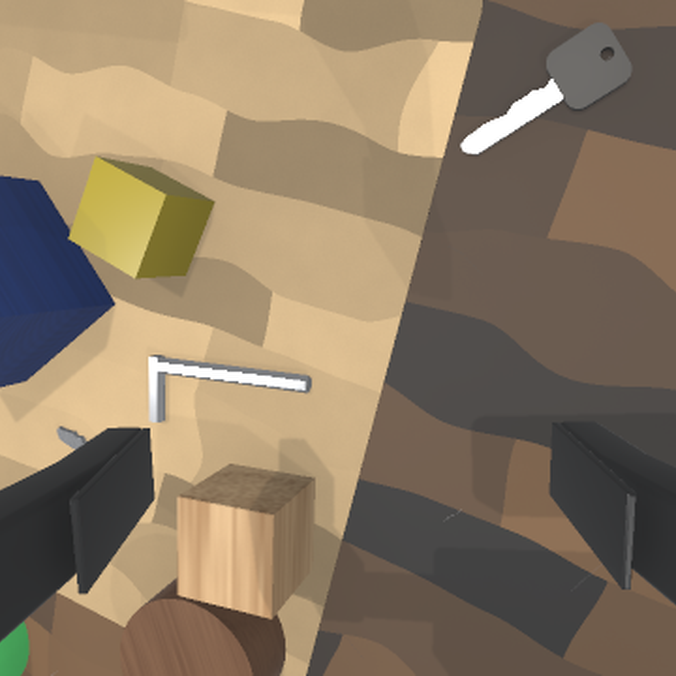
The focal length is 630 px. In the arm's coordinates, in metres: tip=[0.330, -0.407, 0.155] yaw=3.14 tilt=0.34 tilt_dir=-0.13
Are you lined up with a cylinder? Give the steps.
Cylinder: at (199, 639)
Spot straight below the gripper: (427, 387)
Error right in the picture ≈ -0.082 m
Error up in the picture ≈ -0.097 m
Picture right, in the arm's axes = (cos(yaw), sin(yaw)) = (cos(3.14), sin(3.14)) = (-1.000, 0.002)
Picture up, in the arm's axes = (-sin(yaw), cos(yaw)) = (-0.002, -1.000)
Move = error right × picture right + error up × picture up = -0.082 × (-1.000, 0.002) + (-0.097) × (-0.002, -1.000) = (0.082, 0.097) m
New position = tip + move = (0.330, -0.407) + (0.082, 0.097) = (0.412, -0.310) m
Length of the move = √(0.082² + 0.097²) = 0.127 m
Lined up (within 0.02 m)? 0.127 ≥ 0.02, so no
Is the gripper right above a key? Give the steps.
Key: at (568, 85)
Spot straight below the gripper: (427, 387)
Error right in the picture ≈ 0.046 m
Error up in the picture ≈ 0.098 m
Picture right, in the arm's axes = (cos(yaw), sin(yaw)) = (cos(3.14), sin(3.14)) = (-1.000, 0.002)
Picture up, in the arm's axes = (-sin(yaw), cos(yaw)) = (-0.002, -1.000)
Move = error right × picture right + error up × picture up = 0.046 × (-1.000, 0.002) + 0.098 × (-0.002, -1.000) = (-0.046, -0.098) m
New position = tip + move = (0.330, -0.407) + (-0.046, -0.098) = (0.284, -0.505) m
Length of the move = √((-0.046)² + (-0.098)²) = 0.108 m
Lined up (within 0.02 m)? 0.108 ≥ 0.02, so no
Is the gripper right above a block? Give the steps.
Block: at (139, 218)
Spot straight below the gripper: (427, 387)
Error right in the picture ≈ -0.094 m
Error up in the picture ≈ 0.062 m
Picture right, in the arm's axes = (cos(yaw), sin(yaw)) = (cos(3.14), sin(3.14)) = (-1.000, 0.002)
Picture up, in the arm's axes = (-sin(yaw), cos(yaw)) = (-0.002, -1.000)
Move = error right × picture right + error up × picture up = -0.094 × (-1.000, 0.002) + 0.062 × (-0.002, -1.000) = (0.094, -0.062) m
New position = tip + move = (0.330, -0.407) + (0.094, -0.062) = (0.424, -0.469) m
Length of the move = √(0.094² + (-0.062)²) = 0.113 m
Lined up (within 0.02 m)? 0.113 ≥ 0.02, so no
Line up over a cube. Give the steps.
Cube: at (246, 537)
Spot straight below the gripper: (427, 387)
Error right in the picture ≈ -0.054 m
Error up in the picture ≈ -0.048 m
Picture right, in the arm's axes = (cos(yaw), sin(yaw)) = (cos(3.14), sin(3.14)) = (-1.000, 0.002)
Picture up, in the arm's axes = (-sin(yaw), cos(yaw)) = (-0.002, -1.000)
Move = error right × picture right + error up × picture up = -0.054 × (-1.000, 0.002) + (-0.048) × (-0.002, -1.000) = (0.054, 0.048) m
New position = tip + move = (0.330, -0.407) + (0.054, 0.048) = (0.384, -0.359) m
Length of the move = √(0.054² + 0.048²) = 0.072 m
Lined up before moving (within 0.02 m)? 0.072 ≥ 0.02, so no
